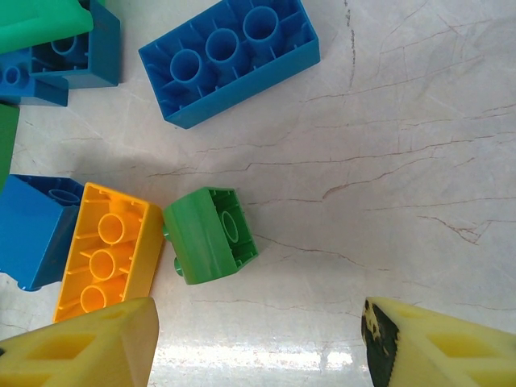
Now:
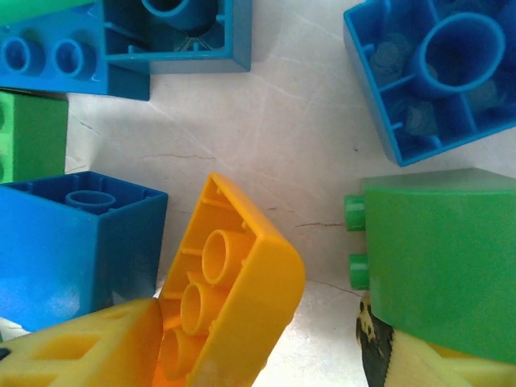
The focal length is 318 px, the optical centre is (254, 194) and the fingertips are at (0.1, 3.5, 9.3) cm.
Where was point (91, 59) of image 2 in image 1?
[26, 77]
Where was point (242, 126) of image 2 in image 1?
[117, 118]
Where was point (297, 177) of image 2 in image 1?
[146, 147]
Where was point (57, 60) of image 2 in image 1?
[6, 77]
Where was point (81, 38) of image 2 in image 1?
[21, 66]
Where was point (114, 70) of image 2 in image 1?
[39, 83]
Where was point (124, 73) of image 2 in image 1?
[47, 86]
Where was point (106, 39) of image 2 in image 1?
[32, 65]
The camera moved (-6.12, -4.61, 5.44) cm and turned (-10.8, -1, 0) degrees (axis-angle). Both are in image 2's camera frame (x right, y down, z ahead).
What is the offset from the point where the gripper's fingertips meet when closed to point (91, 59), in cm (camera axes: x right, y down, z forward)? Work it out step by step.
Same point in image 1: (26, 77)
Lens distortion: small
With the camera's turn undone = (26, 77) rotated by (10.8, 1, 0) degrees = (13, 5)
Parallax in x = 13 - 91 = -78 px
Pixels from centre = 13 - 254 = -241 px
Depth = (focal length * move right - pixels from centre * move ahead) / parallax = (318 * (-6.12) - (-241) * 5.44) / (-78) = (-1946.16 - (-1311.04)) / (-78) = -635.12 / (-78) = 8.1 cm
Right of the camera = (x - centre x) * depth / focal length = (91 - 254) * 8.1 / 318 = -4.2 cm
Down from the camera = (y - centre y) * depth / focal length = (59 - 194) * 8.1 / 318 = -3.4 cm
From the fingertips = (right, down, depth) - fingertips = (-4.2, -3.4, 8.1) - (0.1, 3.5, 9.3) = (-4.3, -6.9, -1.2) cm
Between the fingers? no
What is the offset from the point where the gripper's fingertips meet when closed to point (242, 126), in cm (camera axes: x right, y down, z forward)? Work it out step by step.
Same point in image 1: (117, 118)
Lens distortion: small
With the camera's turn undone = (117, 118) rotated by (10.8, 1, 0) degrees = (115, 52)
Parallax in x = 115 - 242 = -127 px
Pixels from centre = 115 - 254 = -139 px
Depth = (focal length * move right - pixels from centre * move ahead) / parallax = (318 * (-6.12) - (-139) * 5.44) / (-127) = (-1946.16 - (-756.16)) / (-127) = -1190 / (-127) = 9.4 cm
Right of the camera = (x - centre x) * depth / focal length = (242 - 254) * 9.4 / 318 = -0.4 cm
Down from the camera = (y - centre y) * depth / focal length = (126 - 194) * 9.4 / 318 = -2.0 cm
From the fingertips = (right, down, depth) - fingertips = (-0.4, -2.0, 9.4) - (0.1, 3.5, 9.3) = (-0.5, -5.5, 0.1) cm
Between the fingers? no
